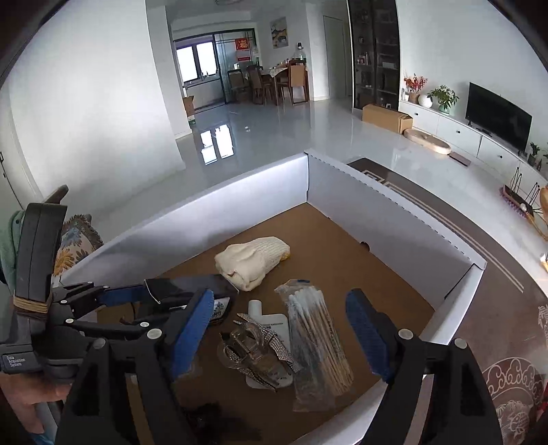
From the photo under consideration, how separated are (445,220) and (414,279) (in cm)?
19.2

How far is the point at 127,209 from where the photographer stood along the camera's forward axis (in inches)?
58.51

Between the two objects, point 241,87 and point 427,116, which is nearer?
point 427,116

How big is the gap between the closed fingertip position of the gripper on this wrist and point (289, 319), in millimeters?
92

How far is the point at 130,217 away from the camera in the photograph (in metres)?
1.399

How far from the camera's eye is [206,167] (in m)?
1.823

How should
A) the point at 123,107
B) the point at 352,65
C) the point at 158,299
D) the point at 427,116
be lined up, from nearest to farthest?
1. the point at 158,299
2. the point at 123,107
3. the point at 427,116
4. the point at 352,65

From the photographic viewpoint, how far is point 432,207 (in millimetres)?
345

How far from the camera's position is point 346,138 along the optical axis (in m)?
2.032

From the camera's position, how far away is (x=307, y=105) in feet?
10.826

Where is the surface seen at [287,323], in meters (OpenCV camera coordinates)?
(0.011, 0.094, 0.211)

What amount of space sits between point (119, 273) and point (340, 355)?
30.8 centimetres

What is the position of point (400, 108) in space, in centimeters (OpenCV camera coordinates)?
(164.5, -170.2, 210.0)

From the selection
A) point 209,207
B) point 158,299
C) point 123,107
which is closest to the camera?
point 158,299

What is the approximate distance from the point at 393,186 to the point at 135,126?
6.159ft

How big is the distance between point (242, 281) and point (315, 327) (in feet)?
0.306

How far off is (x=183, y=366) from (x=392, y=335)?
8.5 cm

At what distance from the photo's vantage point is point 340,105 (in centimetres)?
322.3

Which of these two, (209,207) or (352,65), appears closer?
(209,207)

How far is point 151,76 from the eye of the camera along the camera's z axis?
3.667 ft

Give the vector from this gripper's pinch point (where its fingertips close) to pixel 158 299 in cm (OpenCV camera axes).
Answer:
(-10.1, 1.7, 2.1)

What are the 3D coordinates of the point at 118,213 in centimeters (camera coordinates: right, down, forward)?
(-141.5, -19.7, 147.4)

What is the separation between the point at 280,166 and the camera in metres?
0.302

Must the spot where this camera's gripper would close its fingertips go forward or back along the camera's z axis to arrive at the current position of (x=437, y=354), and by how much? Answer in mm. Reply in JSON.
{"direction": "back", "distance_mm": 73}

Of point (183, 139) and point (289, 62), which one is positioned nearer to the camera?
point (183, 139)

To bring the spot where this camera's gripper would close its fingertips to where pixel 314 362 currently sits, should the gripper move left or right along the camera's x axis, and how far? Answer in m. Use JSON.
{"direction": "right", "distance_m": 0.033}

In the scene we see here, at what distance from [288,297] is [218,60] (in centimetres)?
559.1
